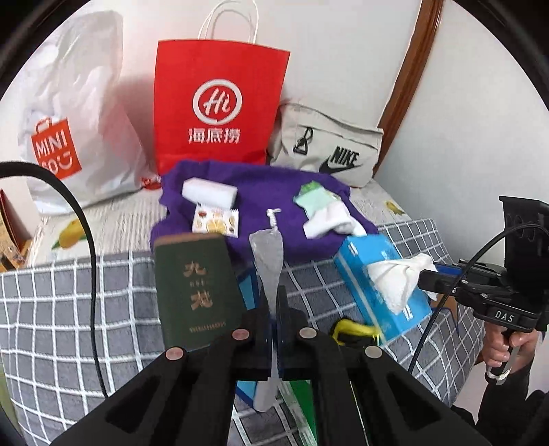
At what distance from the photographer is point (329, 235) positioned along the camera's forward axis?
12.63 inches

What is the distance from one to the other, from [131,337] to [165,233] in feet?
0.409

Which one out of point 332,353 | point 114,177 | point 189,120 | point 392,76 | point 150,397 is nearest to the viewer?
point 150,397

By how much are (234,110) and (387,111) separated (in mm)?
597

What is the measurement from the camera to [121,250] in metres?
0.243

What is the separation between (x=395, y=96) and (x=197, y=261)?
31.57 inches

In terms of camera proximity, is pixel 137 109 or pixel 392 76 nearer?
pixel 137 109

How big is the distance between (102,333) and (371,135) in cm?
68.6

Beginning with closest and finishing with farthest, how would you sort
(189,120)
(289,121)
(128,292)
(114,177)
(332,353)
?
(332,353)
(128,292)
(114,177)
(189,120)
(289,121)

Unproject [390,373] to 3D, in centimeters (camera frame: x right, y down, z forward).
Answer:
(3.7, 4.2, 4.8)

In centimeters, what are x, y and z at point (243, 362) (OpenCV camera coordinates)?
(-0.9, 4.3, 6.4)

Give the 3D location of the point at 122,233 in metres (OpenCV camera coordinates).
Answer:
(-0.226, -0.008, 0.265)

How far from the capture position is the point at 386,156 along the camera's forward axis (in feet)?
2.238

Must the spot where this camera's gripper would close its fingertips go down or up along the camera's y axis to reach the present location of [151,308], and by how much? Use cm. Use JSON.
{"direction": "down", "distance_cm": 4.4}

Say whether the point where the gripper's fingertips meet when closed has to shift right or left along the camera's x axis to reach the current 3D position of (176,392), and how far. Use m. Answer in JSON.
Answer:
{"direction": "left", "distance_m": 0.028}

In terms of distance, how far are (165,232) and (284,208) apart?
0.222 meters

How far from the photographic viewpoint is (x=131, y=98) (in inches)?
11.75

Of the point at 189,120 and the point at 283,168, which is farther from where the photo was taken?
the point at 283,168

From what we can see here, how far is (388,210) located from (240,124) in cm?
41.8

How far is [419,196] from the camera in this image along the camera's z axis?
599 millimetres

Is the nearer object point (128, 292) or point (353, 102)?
point (128, 292)

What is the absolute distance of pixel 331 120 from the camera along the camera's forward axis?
41.9cm

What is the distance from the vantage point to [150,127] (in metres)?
0.370

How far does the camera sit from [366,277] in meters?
0.255

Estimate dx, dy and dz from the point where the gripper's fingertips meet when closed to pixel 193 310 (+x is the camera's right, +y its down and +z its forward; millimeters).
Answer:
(-64, 26, 31)

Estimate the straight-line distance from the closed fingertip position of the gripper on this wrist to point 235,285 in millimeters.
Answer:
71

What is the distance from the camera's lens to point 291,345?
2.73 inches
